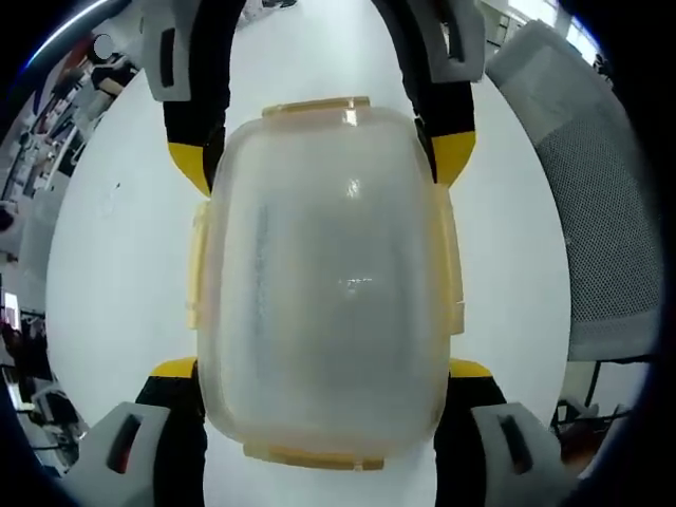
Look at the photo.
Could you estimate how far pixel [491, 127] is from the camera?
The depth is 17.1 cm.
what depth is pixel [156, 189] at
Pixel [156, 189] sits about 21.0 cm away.
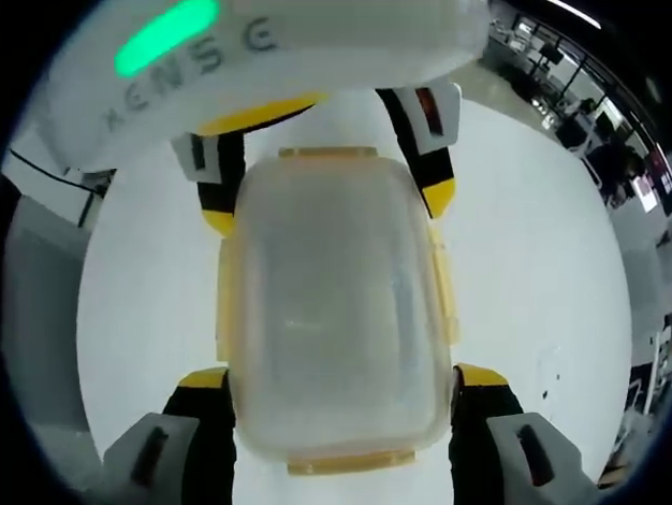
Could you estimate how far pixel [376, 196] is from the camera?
The depth is 12.9 cm.
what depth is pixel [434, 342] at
Pixel [434, 342] sits about 10.2 cm away.
